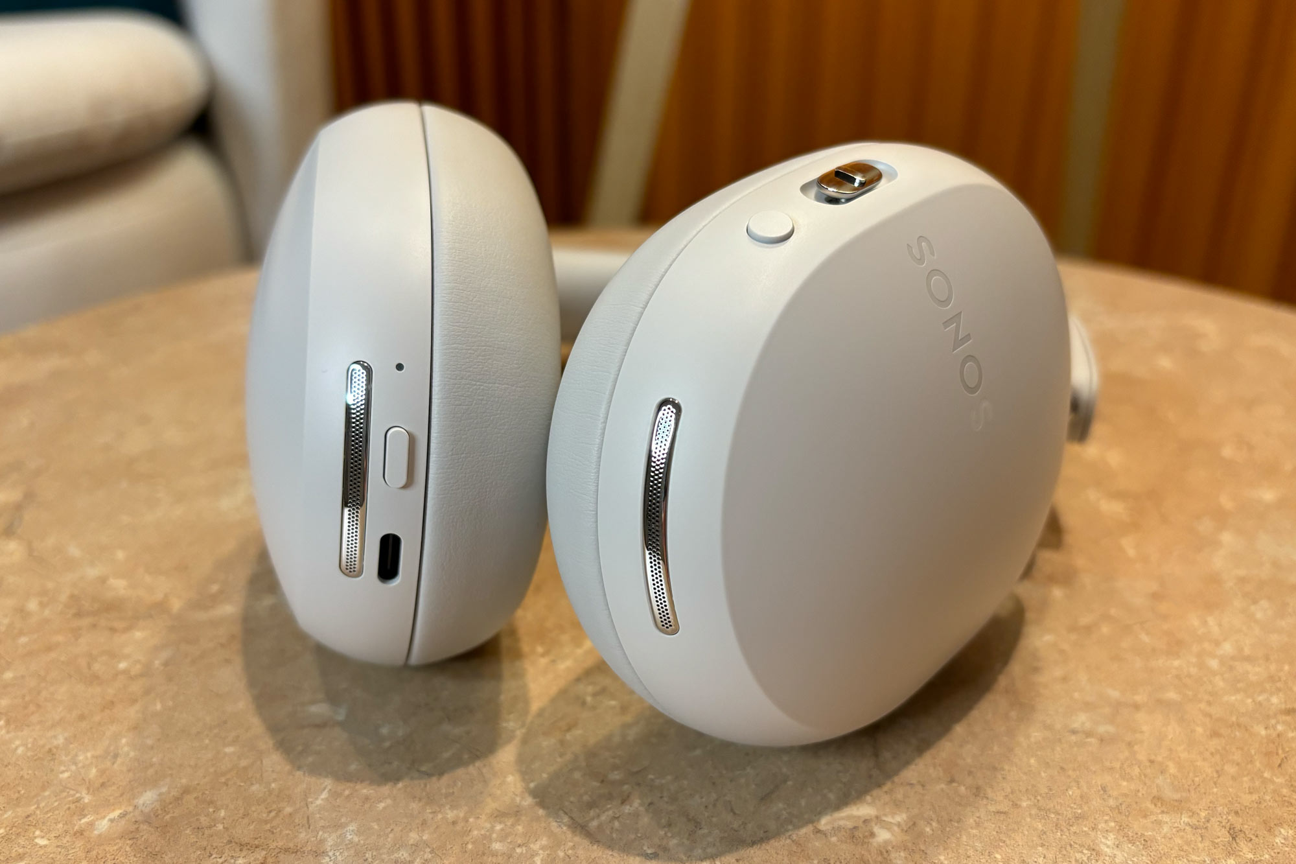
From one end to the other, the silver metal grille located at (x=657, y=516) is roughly 1.4 in.
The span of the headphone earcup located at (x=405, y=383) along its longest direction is 3.7 in.
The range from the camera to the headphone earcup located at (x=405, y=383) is 9.7 in.
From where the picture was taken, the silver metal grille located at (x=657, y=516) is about 9.3 in away.
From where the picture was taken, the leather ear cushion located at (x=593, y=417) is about 9.6 in away.
